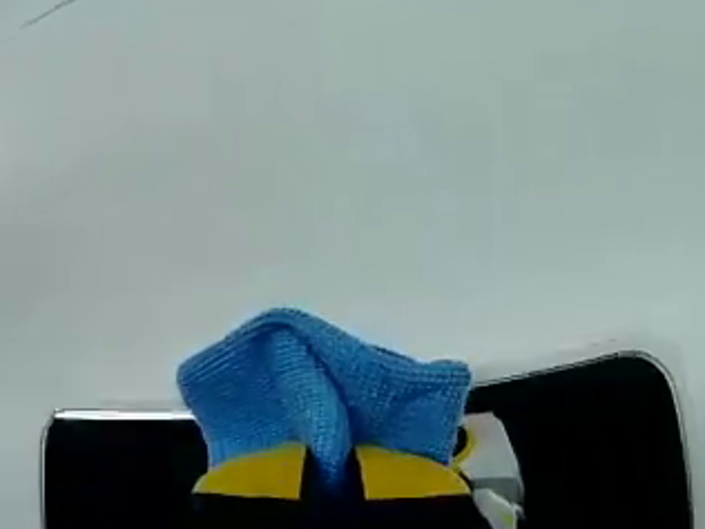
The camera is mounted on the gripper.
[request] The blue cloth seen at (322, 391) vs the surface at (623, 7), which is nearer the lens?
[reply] The blue cloth seen at (322, 391), it seems.
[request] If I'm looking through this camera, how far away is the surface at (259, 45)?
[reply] It's about 21.0 cm away.
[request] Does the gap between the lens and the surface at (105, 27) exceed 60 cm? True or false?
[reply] false
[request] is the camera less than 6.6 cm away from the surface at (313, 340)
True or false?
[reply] false
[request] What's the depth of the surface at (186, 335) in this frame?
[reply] 16.0 cm or so.
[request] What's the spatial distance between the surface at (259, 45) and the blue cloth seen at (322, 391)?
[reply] Around 17.9 cm, point to point.
